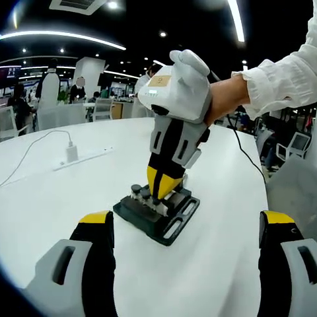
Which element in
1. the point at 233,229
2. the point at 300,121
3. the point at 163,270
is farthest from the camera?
the point at 300,121

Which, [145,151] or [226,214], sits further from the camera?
[145,151]

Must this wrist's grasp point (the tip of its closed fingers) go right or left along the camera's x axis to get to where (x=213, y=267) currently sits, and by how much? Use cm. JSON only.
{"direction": "right", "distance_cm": 5.0}

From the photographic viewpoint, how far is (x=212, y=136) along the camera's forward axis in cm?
108.2

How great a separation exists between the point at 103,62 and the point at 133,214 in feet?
21.72

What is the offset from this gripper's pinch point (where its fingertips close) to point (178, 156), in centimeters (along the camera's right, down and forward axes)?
(0.2, -5.8, 7.2)

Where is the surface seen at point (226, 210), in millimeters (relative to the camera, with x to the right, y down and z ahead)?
(159, 127, 289)

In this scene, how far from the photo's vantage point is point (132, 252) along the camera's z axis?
0.18 meters

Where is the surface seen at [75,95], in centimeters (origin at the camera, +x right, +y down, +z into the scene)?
(-246.9, -172.3, 319.6)

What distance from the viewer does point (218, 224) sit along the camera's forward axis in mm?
247

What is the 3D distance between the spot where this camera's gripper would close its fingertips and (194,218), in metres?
0.17

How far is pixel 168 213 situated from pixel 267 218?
187mm

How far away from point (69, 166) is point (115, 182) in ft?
0.60

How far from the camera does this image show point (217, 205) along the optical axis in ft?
1.00

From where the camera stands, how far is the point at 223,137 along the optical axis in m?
1.11

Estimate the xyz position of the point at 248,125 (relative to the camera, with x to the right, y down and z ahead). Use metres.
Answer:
(2.855, -1.058, 3.708)

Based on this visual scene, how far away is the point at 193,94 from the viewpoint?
0.432ft

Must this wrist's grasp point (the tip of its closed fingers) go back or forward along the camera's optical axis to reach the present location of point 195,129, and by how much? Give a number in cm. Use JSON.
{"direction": "forward", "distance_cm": 5.5}

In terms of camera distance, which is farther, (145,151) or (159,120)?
(145,151)

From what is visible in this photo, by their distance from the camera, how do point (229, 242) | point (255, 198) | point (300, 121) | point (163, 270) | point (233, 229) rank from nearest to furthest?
point (163, 270)
point (229, 242)
point (233, 229)
point (255, 198)
point (300, 121)

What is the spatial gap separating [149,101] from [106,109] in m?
3.37

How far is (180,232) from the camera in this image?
23.0 cm

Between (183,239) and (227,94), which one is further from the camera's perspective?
(183,239)

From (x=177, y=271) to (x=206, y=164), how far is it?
1.447ft

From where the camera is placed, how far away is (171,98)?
0.13 metres

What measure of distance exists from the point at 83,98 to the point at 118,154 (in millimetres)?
4068

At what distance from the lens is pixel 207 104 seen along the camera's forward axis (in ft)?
0.50
